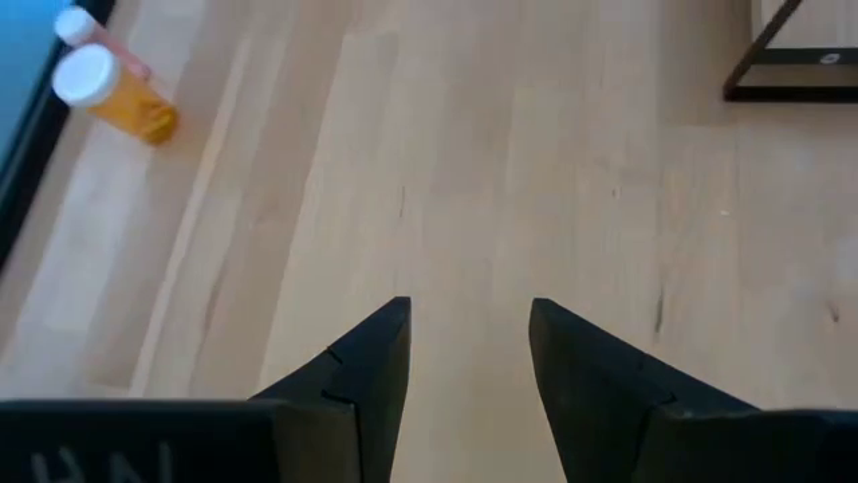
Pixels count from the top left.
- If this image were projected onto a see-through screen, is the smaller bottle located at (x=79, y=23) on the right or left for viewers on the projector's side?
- Left.
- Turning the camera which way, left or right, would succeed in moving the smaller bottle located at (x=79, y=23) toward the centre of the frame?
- Left.
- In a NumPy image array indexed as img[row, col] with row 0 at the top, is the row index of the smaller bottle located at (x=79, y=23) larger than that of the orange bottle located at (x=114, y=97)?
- No.
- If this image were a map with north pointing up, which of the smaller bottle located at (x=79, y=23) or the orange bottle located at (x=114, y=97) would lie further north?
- The smaller bottle.
